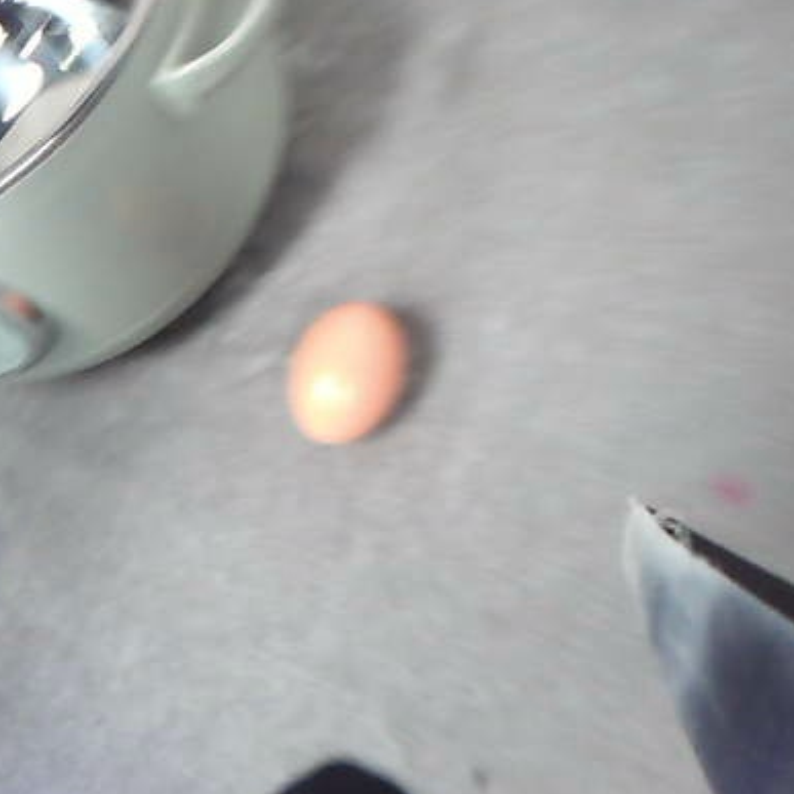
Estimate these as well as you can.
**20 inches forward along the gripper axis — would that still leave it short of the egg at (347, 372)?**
Nope.

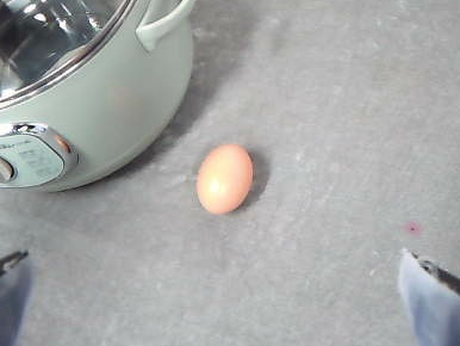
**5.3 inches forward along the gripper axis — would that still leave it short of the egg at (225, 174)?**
Yep.

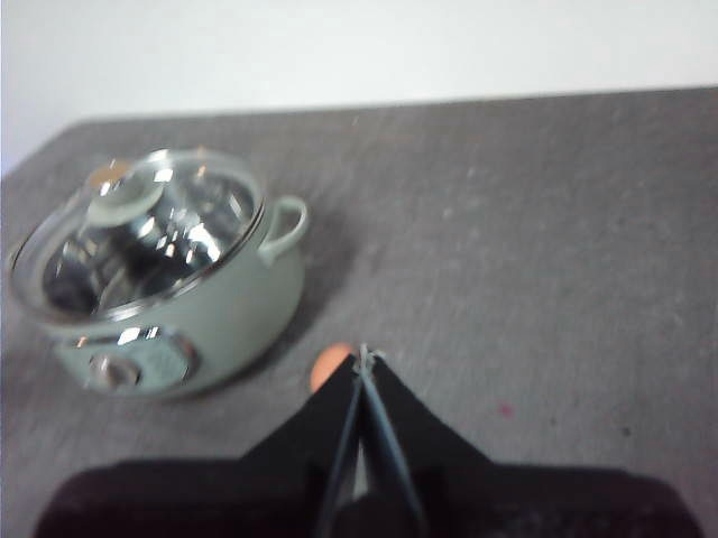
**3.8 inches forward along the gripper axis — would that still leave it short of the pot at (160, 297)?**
Yep.

